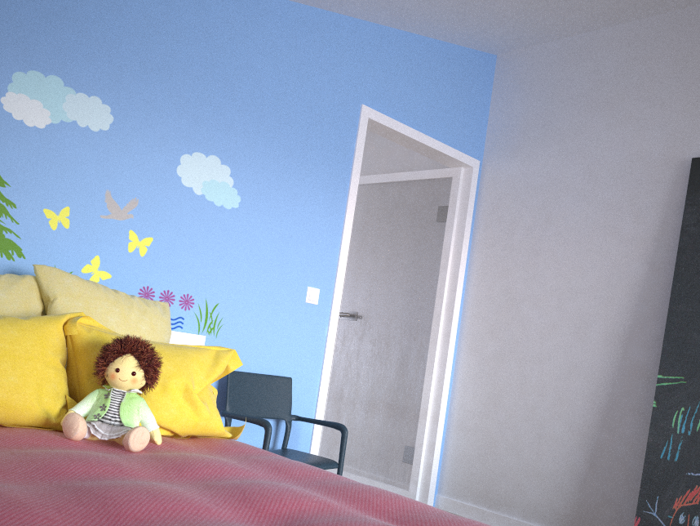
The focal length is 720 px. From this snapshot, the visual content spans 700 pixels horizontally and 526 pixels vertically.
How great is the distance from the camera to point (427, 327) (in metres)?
4.46

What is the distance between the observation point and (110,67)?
9.51ft

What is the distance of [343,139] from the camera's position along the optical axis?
376 cm

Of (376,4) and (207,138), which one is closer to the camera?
(207,138)

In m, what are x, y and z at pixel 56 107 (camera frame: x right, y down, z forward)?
(-1.11, -0.59, 2.75)

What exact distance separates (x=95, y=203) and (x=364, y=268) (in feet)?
7.72

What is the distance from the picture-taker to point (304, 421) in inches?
134

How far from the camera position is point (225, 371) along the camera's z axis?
259 cm

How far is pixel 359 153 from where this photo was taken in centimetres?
382

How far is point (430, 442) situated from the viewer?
4.29 meters

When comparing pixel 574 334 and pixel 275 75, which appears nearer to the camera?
pixel 275 75

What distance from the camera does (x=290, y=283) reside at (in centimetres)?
352

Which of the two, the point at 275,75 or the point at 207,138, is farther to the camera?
the point at 275,75

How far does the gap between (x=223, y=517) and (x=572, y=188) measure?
3.19 meters

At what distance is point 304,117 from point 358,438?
2.16 metres

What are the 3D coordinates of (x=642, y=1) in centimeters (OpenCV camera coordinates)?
(145, -129, 368)

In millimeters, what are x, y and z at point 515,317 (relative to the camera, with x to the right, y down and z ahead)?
(948, 313, 4159)

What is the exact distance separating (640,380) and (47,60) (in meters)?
3.01

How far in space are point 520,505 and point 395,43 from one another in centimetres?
260

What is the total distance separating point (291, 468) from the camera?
2041 mm

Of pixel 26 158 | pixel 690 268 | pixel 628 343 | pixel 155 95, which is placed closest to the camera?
pixel 26 158

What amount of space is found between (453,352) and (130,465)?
114 inches

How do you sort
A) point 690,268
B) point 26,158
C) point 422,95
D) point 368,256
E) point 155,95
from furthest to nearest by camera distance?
point 368,256 > point 422,95 > point 690,268 > point 155,95 > point 26,158
